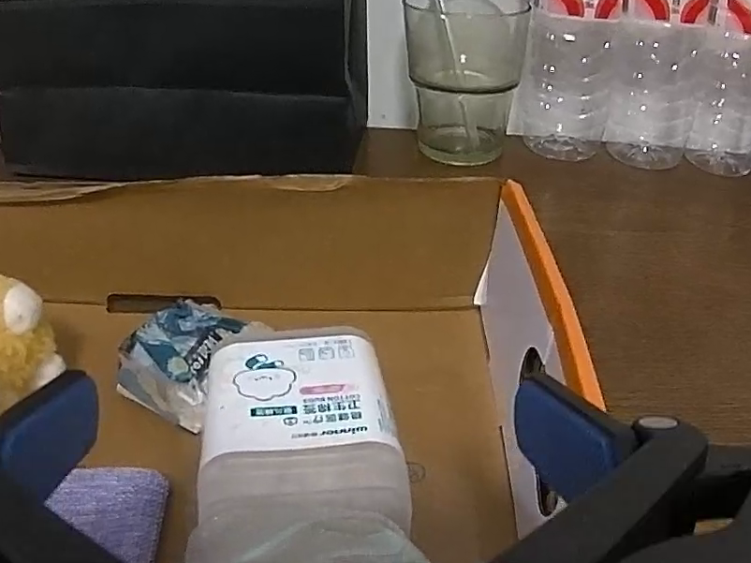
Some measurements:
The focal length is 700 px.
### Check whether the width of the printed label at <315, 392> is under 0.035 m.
No

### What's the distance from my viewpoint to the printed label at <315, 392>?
23.2 cm

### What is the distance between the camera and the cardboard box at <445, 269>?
32.5 cm

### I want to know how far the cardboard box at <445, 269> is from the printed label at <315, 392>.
11.7 cm

